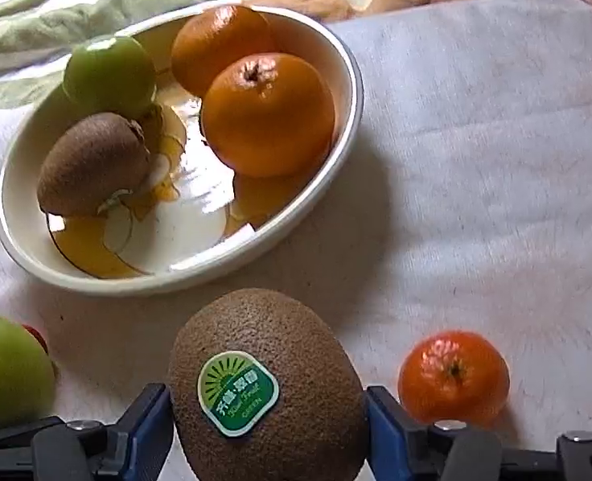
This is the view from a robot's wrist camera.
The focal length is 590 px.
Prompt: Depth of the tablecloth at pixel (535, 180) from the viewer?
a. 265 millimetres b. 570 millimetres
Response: a

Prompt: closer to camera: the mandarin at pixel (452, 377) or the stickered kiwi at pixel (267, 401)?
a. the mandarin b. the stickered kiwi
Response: b

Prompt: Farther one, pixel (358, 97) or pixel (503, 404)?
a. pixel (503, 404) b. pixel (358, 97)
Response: b

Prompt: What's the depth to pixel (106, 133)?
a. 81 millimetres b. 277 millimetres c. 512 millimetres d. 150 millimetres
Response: b

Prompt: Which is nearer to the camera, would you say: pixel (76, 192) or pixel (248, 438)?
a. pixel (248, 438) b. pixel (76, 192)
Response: a

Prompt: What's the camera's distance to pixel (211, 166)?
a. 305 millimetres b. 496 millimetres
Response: a

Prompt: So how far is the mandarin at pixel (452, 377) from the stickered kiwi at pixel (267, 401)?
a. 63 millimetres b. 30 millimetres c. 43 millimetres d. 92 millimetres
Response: d

